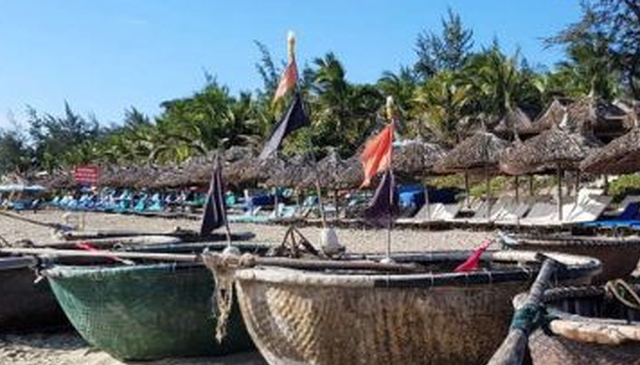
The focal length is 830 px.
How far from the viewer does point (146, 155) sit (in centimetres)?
5266

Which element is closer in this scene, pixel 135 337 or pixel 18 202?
pixel 135 337

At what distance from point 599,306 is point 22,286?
15.4ft

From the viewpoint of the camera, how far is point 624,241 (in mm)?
7309

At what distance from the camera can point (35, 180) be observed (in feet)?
203

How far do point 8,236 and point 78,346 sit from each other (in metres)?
18.3

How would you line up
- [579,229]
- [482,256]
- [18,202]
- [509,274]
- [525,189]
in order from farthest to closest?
[18,202] > [525,189] > [579,229] > [482,256] > [509,274]

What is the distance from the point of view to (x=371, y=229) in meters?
21.8

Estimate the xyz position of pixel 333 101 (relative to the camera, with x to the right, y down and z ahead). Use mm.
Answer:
(576, -3161, 32863)

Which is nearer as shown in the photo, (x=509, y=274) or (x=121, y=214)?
(x=509, y=274)

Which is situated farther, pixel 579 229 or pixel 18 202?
pixel 18 202

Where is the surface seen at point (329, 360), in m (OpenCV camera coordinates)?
(0.05, 0.80, 3.73)

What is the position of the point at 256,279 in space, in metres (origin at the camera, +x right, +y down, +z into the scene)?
(-0.29, 0.45, 3.89)

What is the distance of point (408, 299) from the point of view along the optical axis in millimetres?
3518

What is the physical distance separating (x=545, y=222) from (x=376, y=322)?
15138mm

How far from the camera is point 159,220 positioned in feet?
103

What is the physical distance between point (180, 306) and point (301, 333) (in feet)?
5.19

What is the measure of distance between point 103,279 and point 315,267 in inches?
57.8

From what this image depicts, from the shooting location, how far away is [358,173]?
23200 millimetres

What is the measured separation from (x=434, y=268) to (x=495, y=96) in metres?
25.8

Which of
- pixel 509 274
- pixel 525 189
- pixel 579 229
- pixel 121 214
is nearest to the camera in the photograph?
pixel 509 274

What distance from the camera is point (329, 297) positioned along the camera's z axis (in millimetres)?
3613

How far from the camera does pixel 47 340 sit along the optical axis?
6686 mm
